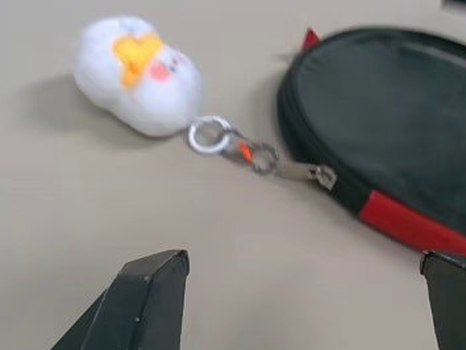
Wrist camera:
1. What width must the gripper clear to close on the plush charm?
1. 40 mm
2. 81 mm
1
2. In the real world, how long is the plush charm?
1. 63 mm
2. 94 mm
1
